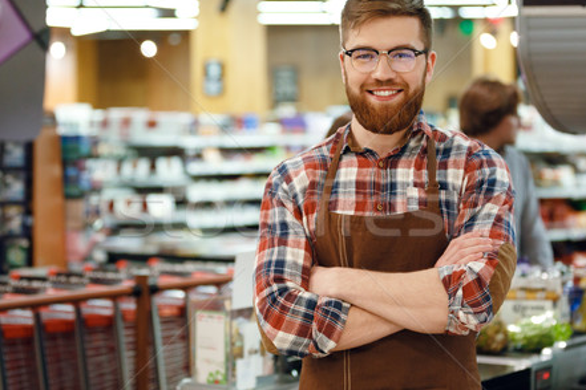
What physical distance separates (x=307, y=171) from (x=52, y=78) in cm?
1666

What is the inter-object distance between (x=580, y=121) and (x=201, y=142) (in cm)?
784

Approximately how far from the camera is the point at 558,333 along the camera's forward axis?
3592mm

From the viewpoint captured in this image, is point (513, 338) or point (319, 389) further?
point (513, 338)

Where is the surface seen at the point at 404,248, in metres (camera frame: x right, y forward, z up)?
(0.22, 1.85, -0.10)

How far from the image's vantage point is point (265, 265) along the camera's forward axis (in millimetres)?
1880

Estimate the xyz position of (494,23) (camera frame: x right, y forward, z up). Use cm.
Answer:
(299, 1419, 254)

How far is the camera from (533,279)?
3722 millimetres

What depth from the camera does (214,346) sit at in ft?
10.6

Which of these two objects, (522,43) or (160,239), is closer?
(522,43)

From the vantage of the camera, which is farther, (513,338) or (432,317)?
(513,338)

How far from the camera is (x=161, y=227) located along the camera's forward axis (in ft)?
35.8

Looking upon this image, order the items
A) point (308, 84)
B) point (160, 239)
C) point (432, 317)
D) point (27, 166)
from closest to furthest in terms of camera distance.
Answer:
point (432, 317), point (27, 166), point (160, 239), point (308, 84)

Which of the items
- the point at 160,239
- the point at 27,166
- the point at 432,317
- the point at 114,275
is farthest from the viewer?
the point at 160,239

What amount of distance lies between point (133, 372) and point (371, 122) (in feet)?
10.9

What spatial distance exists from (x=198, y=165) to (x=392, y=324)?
941cm

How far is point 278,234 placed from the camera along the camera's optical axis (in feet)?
6.22

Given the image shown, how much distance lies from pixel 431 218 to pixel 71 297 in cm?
293

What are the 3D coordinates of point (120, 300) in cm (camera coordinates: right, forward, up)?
(-89, 494, -54)

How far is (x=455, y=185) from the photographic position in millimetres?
1882

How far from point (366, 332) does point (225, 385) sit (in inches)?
58.6

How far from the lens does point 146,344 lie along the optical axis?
4.76 metres

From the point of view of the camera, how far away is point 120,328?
192 inches
